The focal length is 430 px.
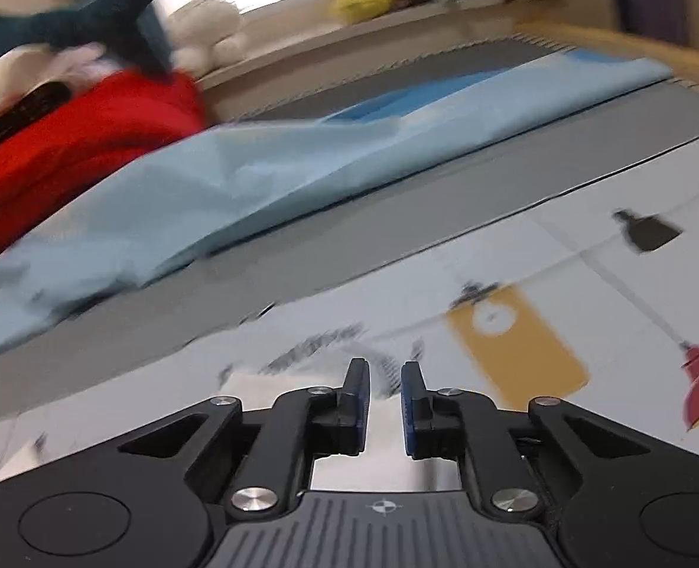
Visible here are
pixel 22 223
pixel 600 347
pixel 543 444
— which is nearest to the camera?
pixel 543 444

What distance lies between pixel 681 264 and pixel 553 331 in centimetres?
12.9

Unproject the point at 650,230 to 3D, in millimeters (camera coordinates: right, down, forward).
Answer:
(261, -45, 319)

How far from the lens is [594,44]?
0.74m

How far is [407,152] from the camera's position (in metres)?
0.54

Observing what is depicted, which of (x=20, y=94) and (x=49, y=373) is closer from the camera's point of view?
(x=49, y=373)

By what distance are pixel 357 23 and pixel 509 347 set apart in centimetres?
99.3

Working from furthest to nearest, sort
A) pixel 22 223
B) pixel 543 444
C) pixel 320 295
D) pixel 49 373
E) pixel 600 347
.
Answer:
pixel 22 223, pixel 49 373, pixel 320 295, pixel 600 347, pixel 543 444

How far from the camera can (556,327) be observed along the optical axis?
283 millimetres

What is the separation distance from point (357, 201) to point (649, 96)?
0.49m

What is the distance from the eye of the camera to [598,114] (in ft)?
1.72

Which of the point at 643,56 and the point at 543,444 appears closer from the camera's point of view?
the point at 543,444

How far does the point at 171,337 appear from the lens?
425 millimetres

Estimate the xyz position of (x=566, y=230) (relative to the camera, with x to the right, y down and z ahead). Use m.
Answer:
(0.192, -0.047, 0.358)

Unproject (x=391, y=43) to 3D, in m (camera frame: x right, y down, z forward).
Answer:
(0.099, -0.614, 1.012)

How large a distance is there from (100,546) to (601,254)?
370 millimetres

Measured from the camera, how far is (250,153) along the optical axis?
539 millimetres

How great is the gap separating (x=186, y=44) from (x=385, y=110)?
2.107 ft

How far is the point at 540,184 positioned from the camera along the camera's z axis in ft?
1.41

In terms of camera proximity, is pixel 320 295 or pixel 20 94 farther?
pixel 20 94

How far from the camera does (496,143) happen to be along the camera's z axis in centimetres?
53.5

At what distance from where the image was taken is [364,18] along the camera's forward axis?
97.9cm

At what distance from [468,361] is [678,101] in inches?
22.16
